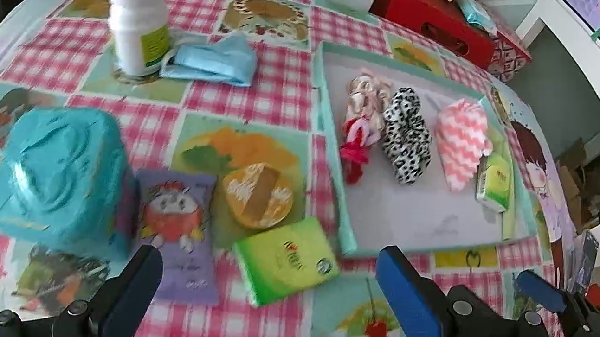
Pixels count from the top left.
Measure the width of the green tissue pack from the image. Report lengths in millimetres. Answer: 46 millimetres
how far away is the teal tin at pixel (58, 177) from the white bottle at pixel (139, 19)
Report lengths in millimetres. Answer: 162 millimetres
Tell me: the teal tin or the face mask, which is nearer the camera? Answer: the teal tin
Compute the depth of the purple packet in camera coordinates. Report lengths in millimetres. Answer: 188 millimetres
